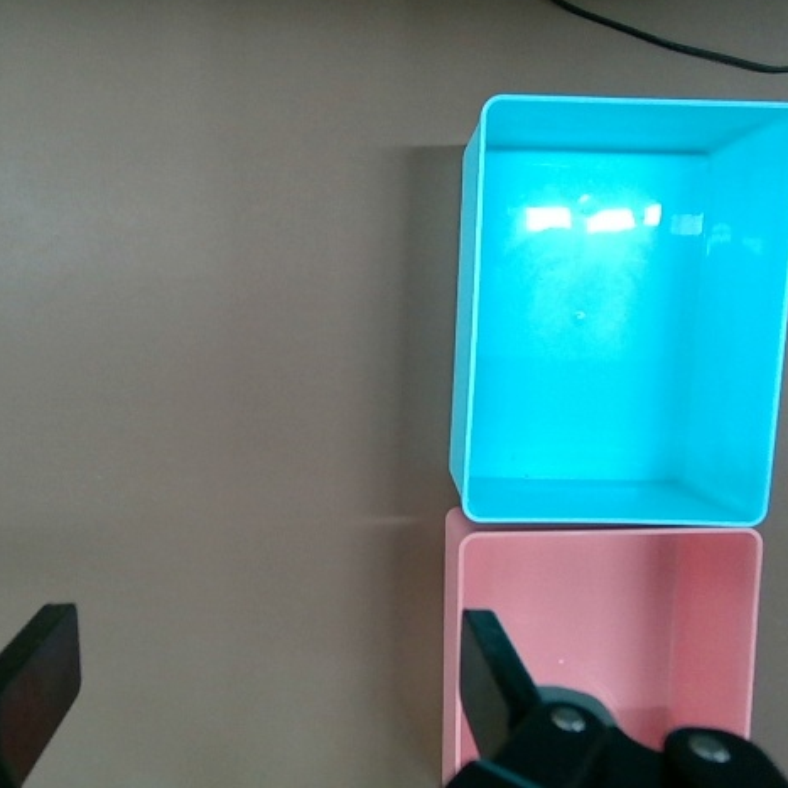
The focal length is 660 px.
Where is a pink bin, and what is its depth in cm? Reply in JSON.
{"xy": [635, 618], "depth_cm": 61.6}
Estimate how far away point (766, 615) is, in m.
0.617
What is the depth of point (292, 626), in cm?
61.5
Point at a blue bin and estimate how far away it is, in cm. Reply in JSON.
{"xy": [630, 223], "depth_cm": 58.1}
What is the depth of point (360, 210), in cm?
57.7
